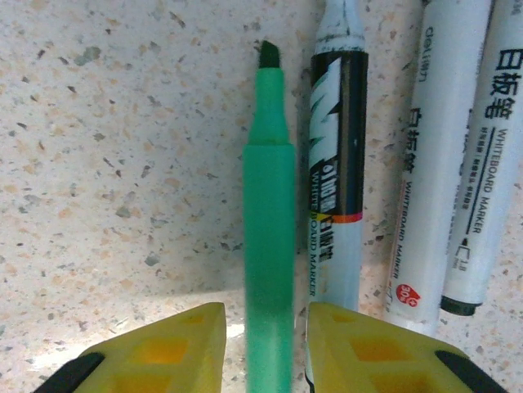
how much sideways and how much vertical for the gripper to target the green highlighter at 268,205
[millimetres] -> Right 0 millimeters, up 32 millimeters.
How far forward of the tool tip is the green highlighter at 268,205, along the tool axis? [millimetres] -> 9 millimeters.
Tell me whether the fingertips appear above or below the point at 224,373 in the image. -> Above.
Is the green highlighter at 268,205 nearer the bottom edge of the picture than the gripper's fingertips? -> No.
